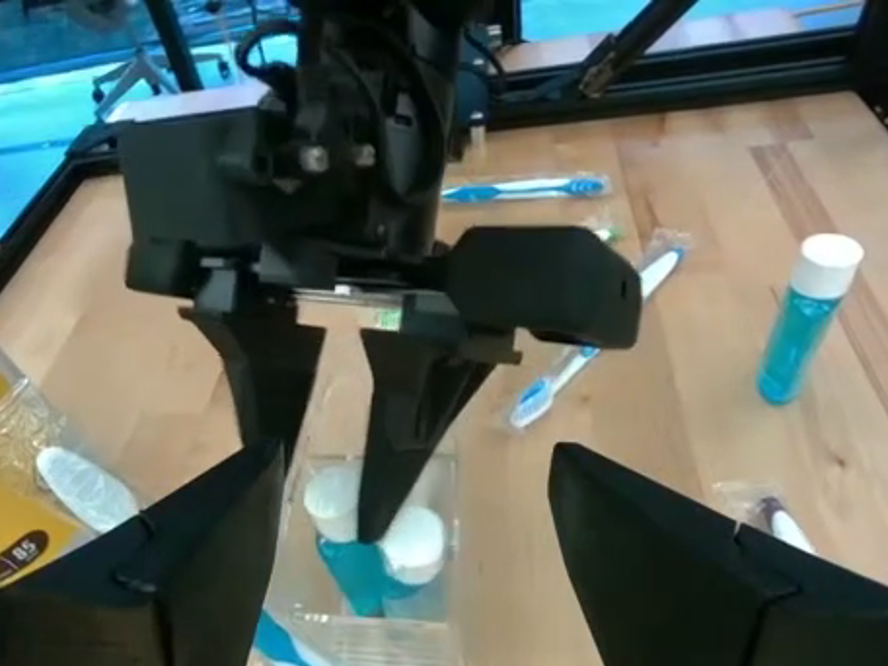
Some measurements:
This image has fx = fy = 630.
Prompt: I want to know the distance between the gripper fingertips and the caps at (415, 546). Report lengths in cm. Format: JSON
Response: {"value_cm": 11.9}

